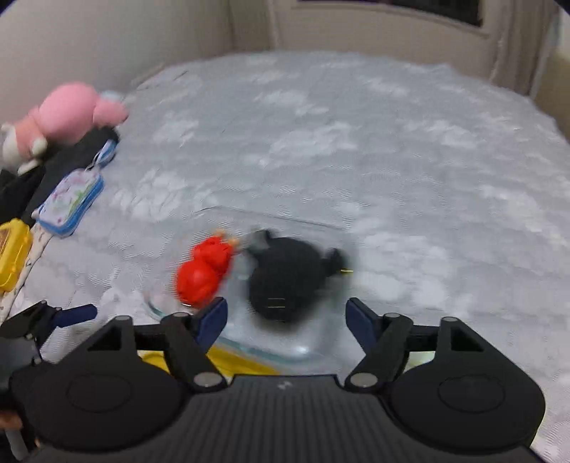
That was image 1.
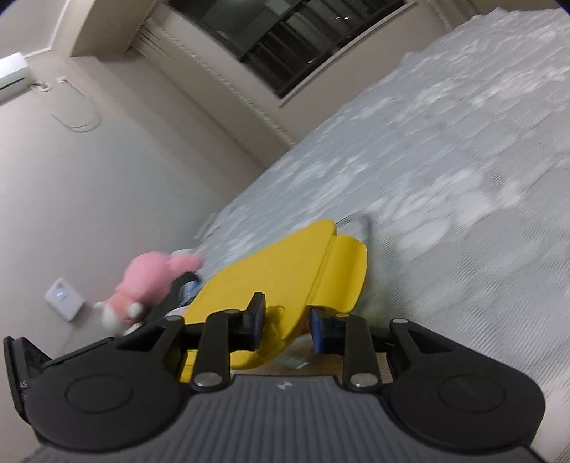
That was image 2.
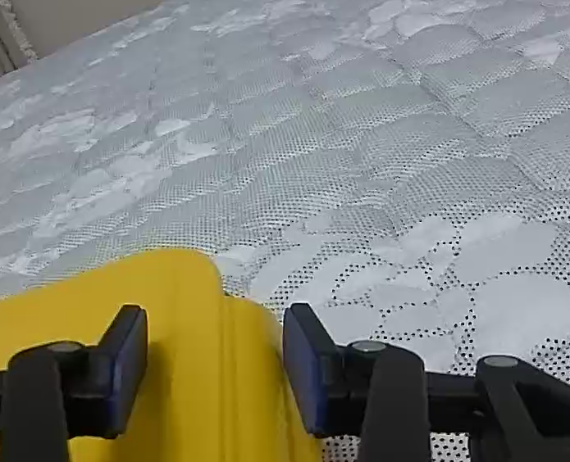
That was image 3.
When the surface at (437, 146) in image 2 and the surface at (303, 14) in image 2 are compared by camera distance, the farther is the surface at (303, 14) in image 2.
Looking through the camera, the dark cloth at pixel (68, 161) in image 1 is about forty-eight centimetres away.
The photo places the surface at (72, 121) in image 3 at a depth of sixty-four centimetres.
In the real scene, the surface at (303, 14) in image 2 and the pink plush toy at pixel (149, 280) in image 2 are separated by two hundred thirteen centimetres, point to point.
